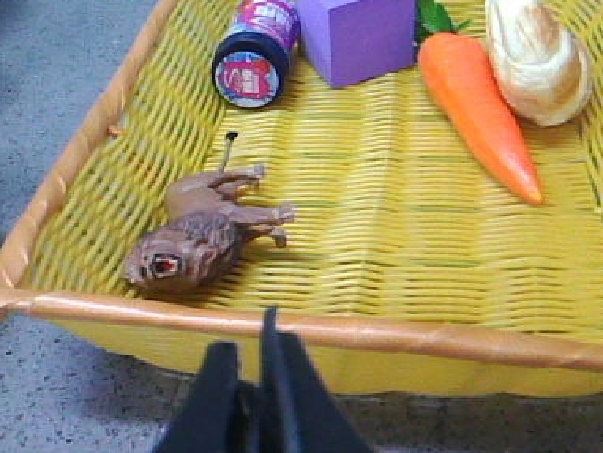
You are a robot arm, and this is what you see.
[request] In the wrist camera image, does the carrot need to be moved right or left to be at the toy animal?
[reply] left
[request] Which way should someone move the yellow basket near (x=420, y=281) so it appears centred left-to-right in the photo, with the camera unchanged?
[reply] left
[request] Where is the carrot vertically in the frame compared to the toy animal, up or down?
[reply] up
[request] Picture-wise, does getting the carrot to the yellow basket near (x=420, y=281) require moving it down or up?
[reply] down
[request] With the gripper camera view in mind, would the carrot be narrower than 10 mm? Reply YES or NO.
[reply] NO
